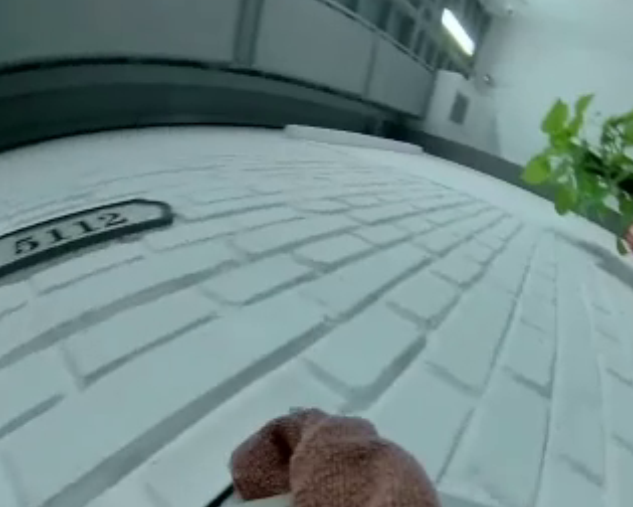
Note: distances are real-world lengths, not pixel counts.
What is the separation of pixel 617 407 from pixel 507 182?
3.099 metres

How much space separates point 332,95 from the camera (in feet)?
8.799

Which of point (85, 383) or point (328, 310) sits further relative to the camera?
point (328, 310)

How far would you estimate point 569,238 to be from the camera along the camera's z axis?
0.994 meters

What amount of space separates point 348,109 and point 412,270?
9.723ft

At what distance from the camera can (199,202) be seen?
0.488 metres

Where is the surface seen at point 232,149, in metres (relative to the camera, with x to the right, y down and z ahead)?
(-0.280, -0.350, 1.046)

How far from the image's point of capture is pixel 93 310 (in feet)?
0.727

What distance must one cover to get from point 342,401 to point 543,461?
5.88 inches

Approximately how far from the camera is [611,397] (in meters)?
0.203

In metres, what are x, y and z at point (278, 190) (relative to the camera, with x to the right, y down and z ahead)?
(-0.075, -0.125, 0.619)

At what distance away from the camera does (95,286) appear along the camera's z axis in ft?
0.823

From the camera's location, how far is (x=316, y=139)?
1.783 meters

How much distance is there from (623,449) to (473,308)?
0.704 feet

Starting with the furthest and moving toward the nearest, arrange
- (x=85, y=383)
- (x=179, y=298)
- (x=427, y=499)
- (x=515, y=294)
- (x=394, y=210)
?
1. (x=394, y=210)
2. (x=515, y=294)
3. (x=179, y=298)
4. (x=85, y=383)
5. (x=427, y=499)

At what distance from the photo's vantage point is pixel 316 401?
171mm

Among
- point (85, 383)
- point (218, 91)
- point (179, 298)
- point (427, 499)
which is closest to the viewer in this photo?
point (427, 499)

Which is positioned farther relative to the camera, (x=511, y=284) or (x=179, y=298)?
(x=511, y=284)

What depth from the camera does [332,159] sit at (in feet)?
3.802

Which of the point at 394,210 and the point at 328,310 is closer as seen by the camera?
the point at 328,310

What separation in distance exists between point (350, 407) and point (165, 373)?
0.121m

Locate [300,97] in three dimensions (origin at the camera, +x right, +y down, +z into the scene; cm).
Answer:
(-14.7, -125.7, 248.5)

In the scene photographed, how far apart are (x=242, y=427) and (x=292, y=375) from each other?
51 mm
